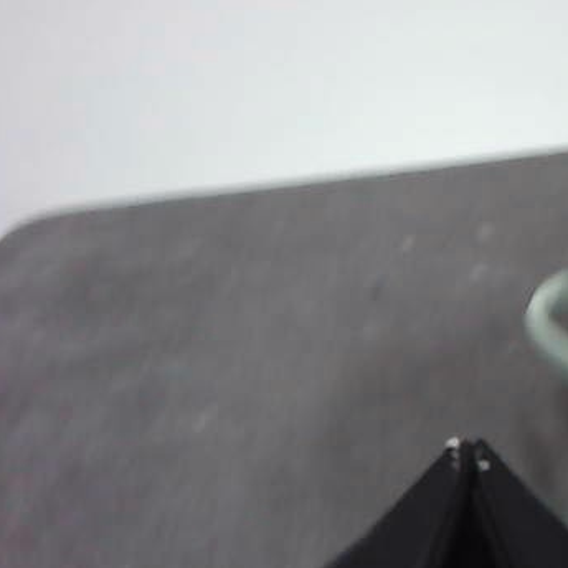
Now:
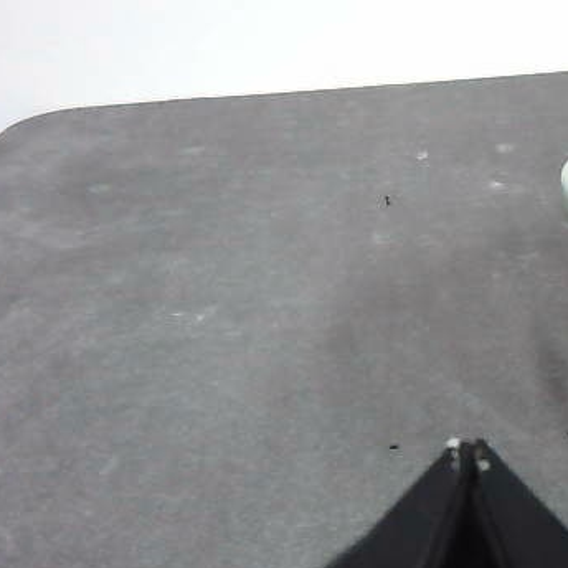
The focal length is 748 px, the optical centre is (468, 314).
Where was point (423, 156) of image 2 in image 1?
[408, 245]
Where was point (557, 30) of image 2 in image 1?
[530, 115]
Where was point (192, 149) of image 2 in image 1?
[188, 245]
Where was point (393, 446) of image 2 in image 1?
hidden
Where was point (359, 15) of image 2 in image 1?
[343, 109]
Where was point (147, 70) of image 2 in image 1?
[143, 167]
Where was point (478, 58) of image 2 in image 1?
[457, 144]
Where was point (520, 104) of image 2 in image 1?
[499, 188]
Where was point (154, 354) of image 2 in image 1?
[160, 460]
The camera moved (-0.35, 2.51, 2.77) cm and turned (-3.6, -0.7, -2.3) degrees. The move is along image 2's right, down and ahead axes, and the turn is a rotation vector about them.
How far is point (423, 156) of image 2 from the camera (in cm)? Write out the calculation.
Match in image 1: (408, 245)
Lens distortion: small
Corrected for the turn = (408, 245) rotated by (3.6, 0.7, 2.3) degrees = (421, 195)
Disparity in y = 195 - 156 = 39 px
Pixels from centre = 195 - 314 = -119 px
Depth = (focal length × move down - pixels from centre × move ahead) / disparity = (748 × 2.51 - (-119) × 2.77) / 39 = (1877.48 - (-329.63)) / 39 = 2207.11 / 39 = 56.6 cm
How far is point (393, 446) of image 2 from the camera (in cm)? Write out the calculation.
Match in image 1: hidden, so can't triangulate
Estimated depth ≈ 30.9 cm
